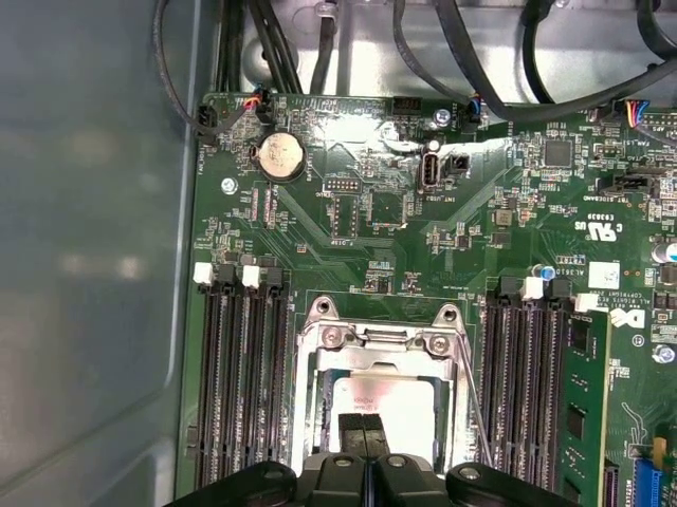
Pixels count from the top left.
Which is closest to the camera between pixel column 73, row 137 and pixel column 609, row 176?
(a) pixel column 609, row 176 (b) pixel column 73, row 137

(b) pixel column 73, row 137

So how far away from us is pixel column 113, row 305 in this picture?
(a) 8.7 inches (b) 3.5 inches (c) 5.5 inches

(c) 5.5 inches

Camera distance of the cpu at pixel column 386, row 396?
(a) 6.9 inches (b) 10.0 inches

(a) 6.9 inches

